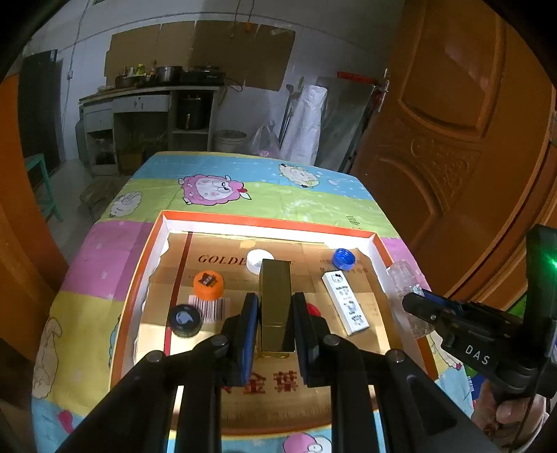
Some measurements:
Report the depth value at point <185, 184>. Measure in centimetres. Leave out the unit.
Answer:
34.8
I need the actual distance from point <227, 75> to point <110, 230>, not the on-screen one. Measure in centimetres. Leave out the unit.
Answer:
190.5
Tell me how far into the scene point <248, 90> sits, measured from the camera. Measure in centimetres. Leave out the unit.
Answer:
155.1
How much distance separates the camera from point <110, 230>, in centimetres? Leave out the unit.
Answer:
23.1
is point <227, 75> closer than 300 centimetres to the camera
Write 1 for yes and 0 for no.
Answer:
1
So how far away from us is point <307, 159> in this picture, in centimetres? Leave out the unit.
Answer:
138.0
